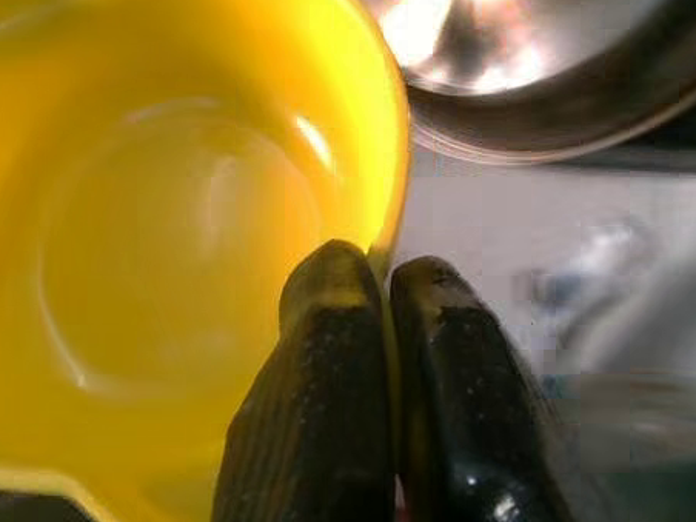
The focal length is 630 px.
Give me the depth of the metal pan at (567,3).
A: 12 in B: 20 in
A

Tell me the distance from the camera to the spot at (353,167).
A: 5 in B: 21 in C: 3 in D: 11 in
A

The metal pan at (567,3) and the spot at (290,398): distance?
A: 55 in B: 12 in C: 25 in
B

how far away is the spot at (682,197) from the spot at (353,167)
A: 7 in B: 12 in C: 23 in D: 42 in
B

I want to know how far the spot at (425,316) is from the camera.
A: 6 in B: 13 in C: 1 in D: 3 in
D

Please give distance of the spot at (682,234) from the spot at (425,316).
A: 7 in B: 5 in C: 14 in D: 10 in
C

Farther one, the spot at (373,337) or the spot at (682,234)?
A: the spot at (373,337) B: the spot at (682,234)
B

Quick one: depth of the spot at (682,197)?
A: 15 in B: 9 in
A

